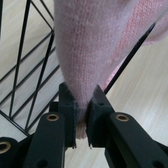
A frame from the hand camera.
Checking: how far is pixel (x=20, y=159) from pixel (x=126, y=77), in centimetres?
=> Roughly 26.6 cm.
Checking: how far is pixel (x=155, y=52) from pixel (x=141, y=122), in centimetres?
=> Roughly 15.6 cm.
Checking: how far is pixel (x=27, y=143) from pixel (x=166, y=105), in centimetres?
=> Roughly 27.8 cm.
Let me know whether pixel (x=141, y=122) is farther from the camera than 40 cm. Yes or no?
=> no
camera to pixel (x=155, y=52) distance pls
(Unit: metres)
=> I'd say 0.336 m.
